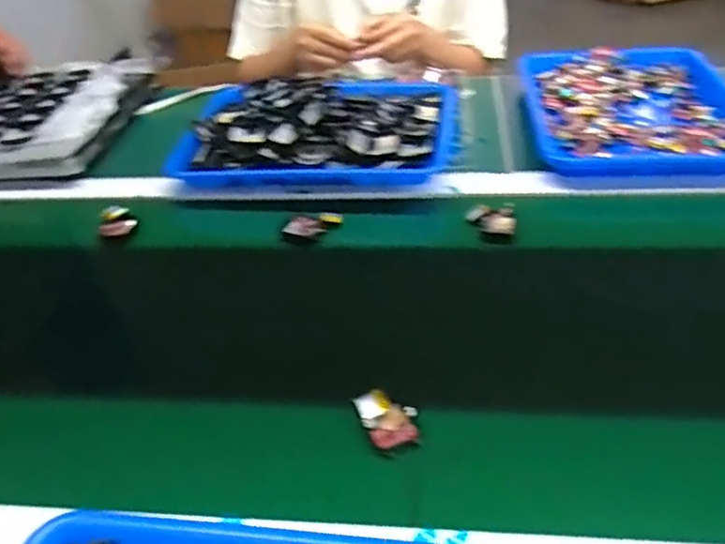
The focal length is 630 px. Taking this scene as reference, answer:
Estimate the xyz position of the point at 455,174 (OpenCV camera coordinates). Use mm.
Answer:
(103, -108, 697)

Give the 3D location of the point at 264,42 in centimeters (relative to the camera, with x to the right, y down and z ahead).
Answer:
(-17.1, -39.9, 109.3)

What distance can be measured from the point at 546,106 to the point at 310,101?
0.300 meters

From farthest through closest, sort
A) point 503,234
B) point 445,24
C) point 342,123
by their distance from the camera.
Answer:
point 445,24
point 342,123
point 503,234

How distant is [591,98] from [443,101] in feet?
0.638

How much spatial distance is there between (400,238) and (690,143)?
341mm

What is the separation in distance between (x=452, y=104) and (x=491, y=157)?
9.3 centimetres

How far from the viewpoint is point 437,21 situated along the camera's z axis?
101.6cm

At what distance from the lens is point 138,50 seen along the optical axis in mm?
2340

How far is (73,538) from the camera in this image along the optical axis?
388 millimetres

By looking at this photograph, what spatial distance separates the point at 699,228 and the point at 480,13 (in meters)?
0.554

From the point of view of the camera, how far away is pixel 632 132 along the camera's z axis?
725 millimetres

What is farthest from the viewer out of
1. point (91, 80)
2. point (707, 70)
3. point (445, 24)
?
point (445, 24)

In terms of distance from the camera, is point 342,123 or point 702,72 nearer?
point 342,123

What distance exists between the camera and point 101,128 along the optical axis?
830 millimetres

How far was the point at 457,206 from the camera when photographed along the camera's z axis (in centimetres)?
68.8

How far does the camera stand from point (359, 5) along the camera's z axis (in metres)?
0.997

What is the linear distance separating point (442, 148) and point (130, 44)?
196.9cm

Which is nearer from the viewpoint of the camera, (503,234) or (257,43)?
(503,234)

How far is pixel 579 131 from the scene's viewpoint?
2.431 ft

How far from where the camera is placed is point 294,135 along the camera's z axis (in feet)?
2.358

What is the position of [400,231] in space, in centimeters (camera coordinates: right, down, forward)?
(4.1, -4.3, 66.2)

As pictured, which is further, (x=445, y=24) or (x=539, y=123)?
(x=445, y=24)
